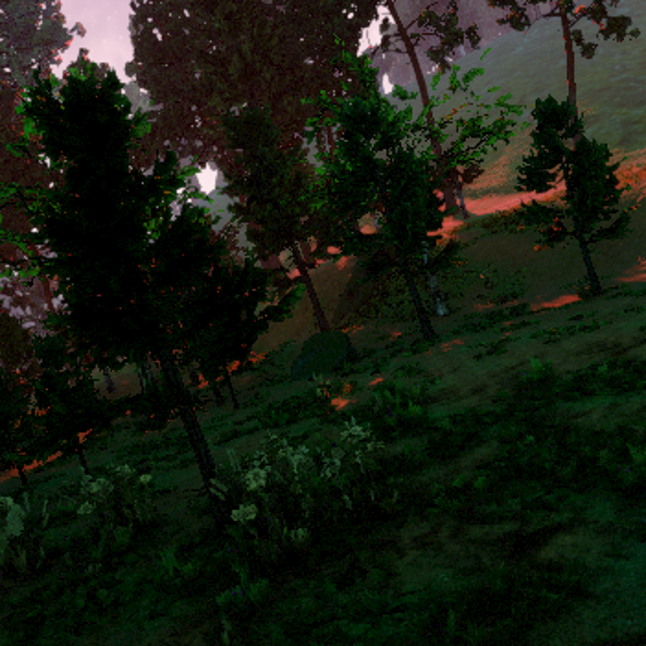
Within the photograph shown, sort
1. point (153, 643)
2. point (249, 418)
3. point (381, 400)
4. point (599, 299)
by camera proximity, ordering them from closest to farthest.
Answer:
1. point (153, 643)
2. point (381, 400)
3. point (249, 418)
4. point (599, 299)

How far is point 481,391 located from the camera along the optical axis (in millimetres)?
11079

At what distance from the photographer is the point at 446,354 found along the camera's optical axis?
1671 centimetres

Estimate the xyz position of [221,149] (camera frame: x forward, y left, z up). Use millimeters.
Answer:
(56896, 9917, 16566)

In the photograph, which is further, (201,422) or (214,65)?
(214,65)

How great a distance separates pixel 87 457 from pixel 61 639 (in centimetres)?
1476

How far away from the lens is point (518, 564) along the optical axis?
465 centimetres

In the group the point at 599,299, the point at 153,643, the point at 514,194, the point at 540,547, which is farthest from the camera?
the point at 514,194

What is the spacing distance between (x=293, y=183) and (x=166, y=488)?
85.7 ft

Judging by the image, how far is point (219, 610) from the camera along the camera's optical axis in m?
5.13

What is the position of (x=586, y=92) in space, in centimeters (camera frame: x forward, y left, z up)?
(6506, -2745, 2405)

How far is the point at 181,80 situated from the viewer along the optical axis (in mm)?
54625

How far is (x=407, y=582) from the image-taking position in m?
4.85

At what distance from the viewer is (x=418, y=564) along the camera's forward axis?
16.8 ft

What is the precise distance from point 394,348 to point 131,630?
1725 centimetres

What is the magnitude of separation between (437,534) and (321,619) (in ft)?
4.84

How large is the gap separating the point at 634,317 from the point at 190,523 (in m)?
10.5

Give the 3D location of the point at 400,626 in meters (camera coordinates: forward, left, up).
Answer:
(4.26, -0.55, -2.22)

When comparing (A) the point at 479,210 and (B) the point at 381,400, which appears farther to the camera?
(A) the point at 479,210

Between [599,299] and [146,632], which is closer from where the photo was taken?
[146,632]

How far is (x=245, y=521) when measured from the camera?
5.82 m

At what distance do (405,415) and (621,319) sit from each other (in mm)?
6385

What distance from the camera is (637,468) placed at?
5287 millimetres
